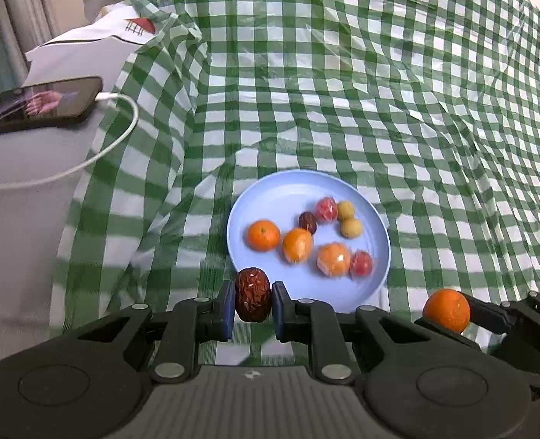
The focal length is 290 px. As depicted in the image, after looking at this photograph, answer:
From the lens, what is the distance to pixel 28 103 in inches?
7.93

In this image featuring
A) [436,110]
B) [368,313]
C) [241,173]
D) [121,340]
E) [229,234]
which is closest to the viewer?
[121,340]

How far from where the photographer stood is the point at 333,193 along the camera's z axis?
0.378 metres

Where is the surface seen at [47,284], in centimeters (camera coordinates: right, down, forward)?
(-15.6, 4.7, 15.1)

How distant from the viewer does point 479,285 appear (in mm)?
327

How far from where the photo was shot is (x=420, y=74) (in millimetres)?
555

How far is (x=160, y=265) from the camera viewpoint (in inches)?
11.96

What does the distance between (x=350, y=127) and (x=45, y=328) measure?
1.686 feet

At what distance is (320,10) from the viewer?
463 mm

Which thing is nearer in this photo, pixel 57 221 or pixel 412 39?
pixel 57 221

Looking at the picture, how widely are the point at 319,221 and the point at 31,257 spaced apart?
1.029 ft

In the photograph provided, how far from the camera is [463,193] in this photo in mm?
425

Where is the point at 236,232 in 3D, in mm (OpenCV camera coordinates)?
(-38, 14, 323)

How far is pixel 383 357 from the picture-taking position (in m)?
0.064

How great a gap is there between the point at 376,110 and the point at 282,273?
402 millimetres

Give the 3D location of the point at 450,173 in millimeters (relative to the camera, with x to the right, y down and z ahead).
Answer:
(341, -85, 450)

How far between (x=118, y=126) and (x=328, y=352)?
0.978ft

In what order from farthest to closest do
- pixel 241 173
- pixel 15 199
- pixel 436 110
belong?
pixel 436 110 > pixel 241 173 > pixel 15 199

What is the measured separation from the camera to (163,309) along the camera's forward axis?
0.902 feet

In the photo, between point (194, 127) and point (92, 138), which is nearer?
point (92, 138)

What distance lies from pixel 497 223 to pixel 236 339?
0.469 m

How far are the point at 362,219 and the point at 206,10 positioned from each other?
0.494m

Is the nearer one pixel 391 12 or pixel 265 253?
pixel 265 253
